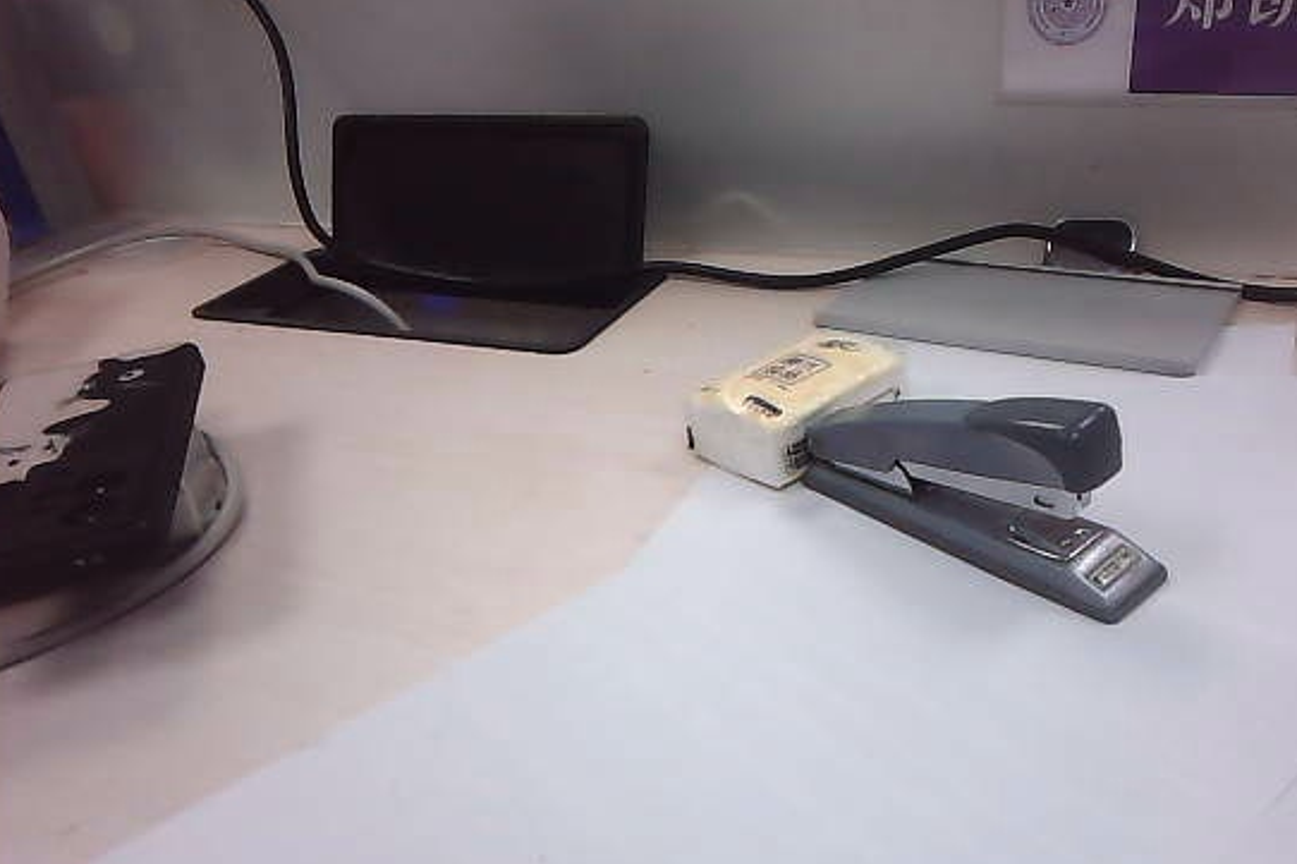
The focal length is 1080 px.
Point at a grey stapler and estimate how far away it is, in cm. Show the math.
Position in the image: (987, 482)
Edges: (963, 558), (1034, 398)
Size in the image = √((1034 − 963)² + (558 − 398)²) = 175 px
Physical size ≈ 5.8 cm
Distance from the camera = focal length × physical size ÷ size in the image = 1080 × 5.8 ÷ 175 = 35.8 cm
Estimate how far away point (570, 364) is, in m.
0.537
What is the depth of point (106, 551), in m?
0.349
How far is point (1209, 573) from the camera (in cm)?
35.1
